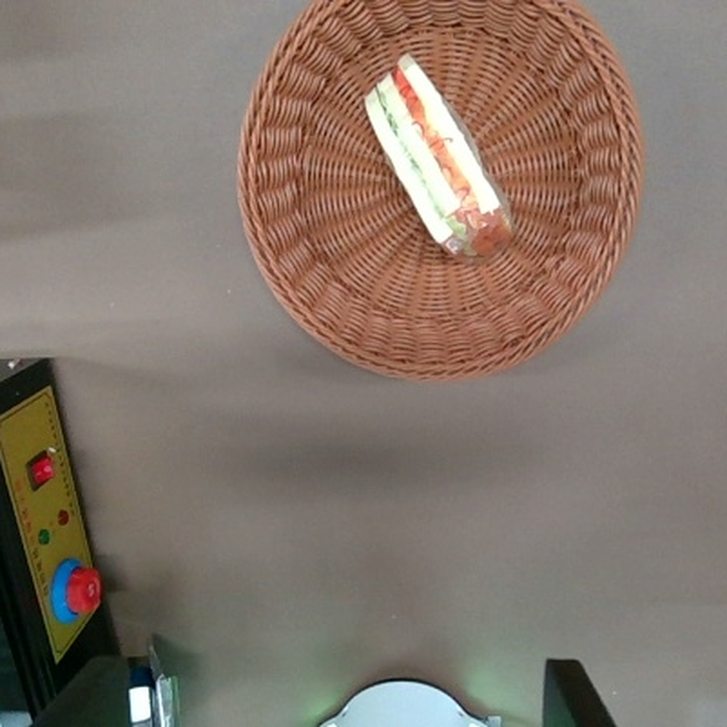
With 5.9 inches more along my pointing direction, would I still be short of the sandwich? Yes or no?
yes

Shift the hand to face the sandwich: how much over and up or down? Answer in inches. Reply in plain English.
1.6 inches right and 7.5 inches up in the tool frame.

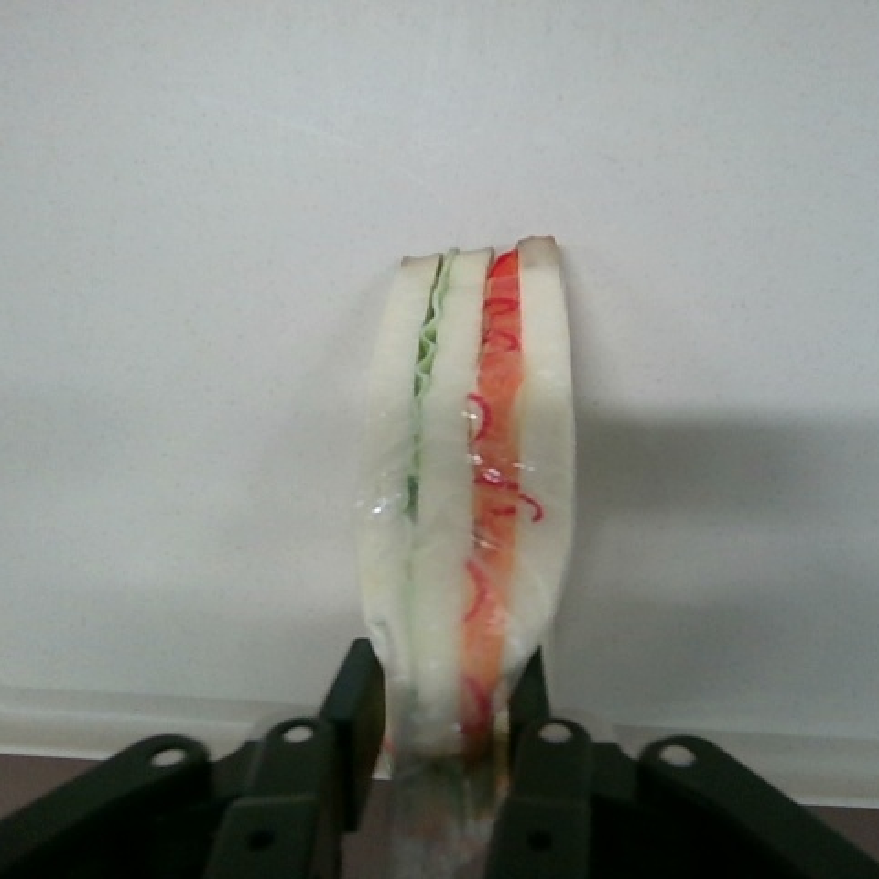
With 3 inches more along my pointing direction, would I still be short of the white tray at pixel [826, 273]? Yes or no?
no

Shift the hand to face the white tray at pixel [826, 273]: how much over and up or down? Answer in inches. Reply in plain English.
4.2 inches right and 3.7 inches up in the tool frame.

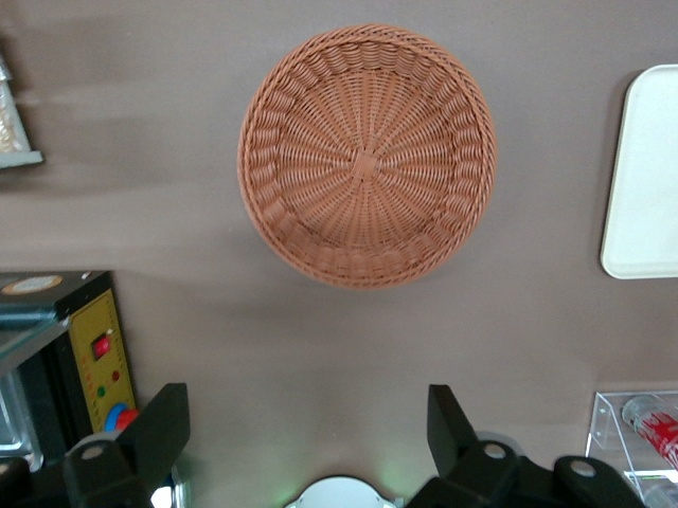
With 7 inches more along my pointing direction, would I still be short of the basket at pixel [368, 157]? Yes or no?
yes

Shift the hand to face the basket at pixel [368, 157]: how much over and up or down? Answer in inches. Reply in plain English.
1.8 inches right and 4.7 inches up in the tool frame.

